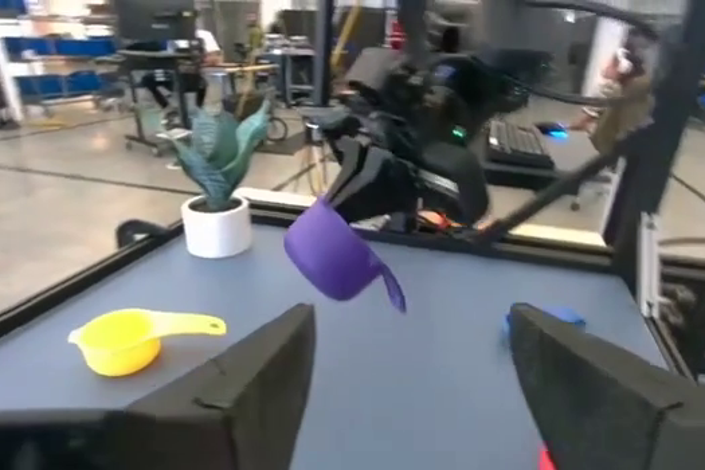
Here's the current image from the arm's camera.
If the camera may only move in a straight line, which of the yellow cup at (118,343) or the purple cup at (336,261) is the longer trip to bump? the yellow cup
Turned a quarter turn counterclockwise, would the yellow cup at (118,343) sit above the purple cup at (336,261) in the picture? no
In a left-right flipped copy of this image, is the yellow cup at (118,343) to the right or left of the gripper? right
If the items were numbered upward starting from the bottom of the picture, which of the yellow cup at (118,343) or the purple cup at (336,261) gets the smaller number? the yellow cup
